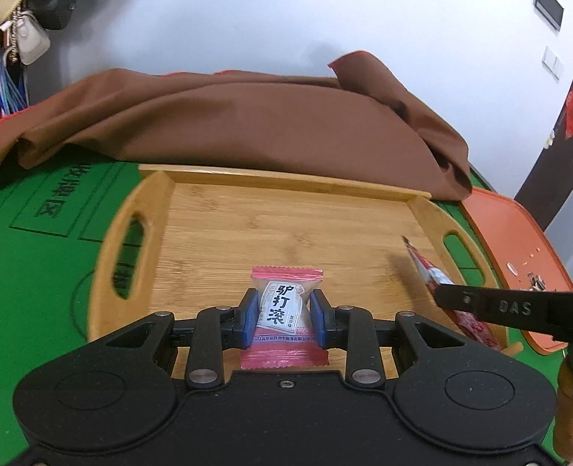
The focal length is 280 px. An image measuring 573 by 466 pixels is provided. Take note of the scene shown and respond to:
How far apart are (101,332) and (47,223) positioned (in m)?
0.179

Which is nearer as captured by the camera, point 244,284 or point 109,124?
point 244,284

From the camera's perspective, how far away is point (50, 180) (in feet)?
0.842

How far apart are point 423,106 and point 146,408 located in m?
0.605

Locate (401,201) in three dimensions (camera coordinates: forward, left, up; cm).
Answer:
(35.3, -15.5, 4.2)

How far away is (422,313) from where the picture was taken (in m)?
0.227

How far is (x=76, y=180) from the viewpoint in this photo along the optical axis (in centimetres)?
26.9

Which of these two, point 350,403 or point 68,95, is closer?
point 350,403

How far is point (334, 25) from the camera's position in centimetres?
62.7

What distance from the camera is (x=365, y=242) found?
279 millimetres

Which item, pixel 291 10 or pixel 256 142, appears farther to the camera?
pixel 291 10

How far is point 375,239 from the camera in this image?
11.22 inches

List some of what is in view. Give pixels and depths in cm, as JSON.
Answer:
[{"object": "red stick", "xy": [430, 276], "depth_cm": 20.9}, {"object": "bamboo tray", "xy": [288, 232], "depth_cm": 26.6}, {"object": "pink candy packet", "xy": [284, 310], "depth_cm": 13.5}]

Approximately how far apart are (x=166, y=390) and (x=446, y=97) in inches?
42.02

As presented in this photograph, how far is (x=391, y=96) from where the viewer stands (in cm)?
48.2

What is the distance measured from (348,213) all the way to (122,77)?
1.180ft

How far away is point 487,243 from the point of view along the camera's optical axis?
33.8cm

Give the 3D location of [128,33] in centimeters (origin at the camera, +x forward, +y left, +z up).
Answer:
(57.3, 47.5, 59.6)
